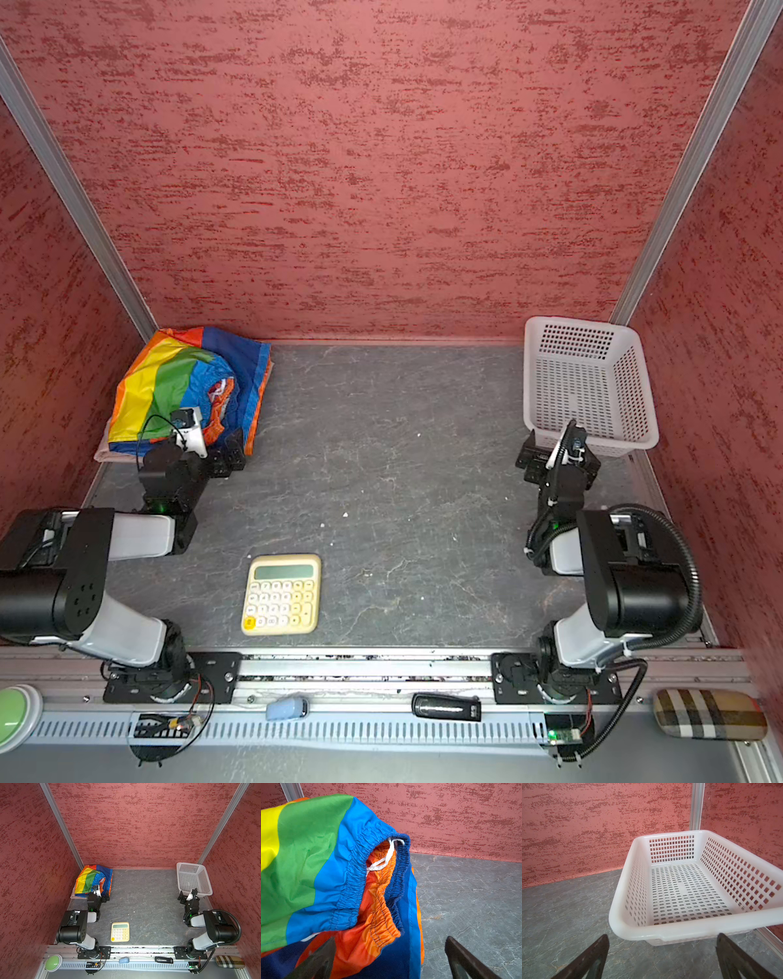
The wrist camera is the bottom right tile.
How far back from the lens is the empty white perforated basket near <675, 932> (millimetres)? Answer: Around 111mm.
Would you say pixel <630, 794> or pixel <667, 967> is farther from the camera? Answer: Pixel <630, 794>.
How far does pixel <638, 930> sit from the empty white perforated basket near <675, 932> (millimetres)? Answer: Around 39mm.
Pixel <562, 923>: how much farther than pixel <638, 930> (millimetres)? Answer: Around 158mm.
